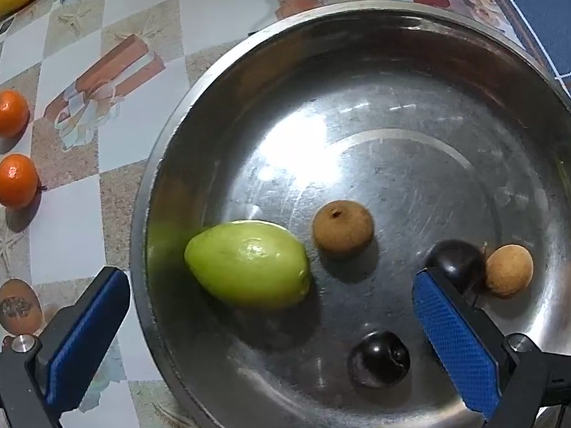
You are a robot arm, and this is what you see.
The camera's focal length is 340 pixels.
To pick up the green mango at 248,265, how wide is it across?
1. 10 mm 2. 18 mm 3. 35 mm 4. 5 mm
3. 35 mm
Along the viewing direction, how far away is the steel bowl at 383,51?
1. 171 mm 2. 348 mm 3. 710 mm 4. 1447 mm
1. 171 mm
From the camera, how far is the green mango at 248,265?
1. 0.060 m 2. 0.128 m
2. 0.128 m
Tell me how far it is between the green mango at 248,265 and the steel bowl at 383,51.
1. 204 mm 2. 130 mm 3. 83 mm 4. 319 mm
2. 130 mm
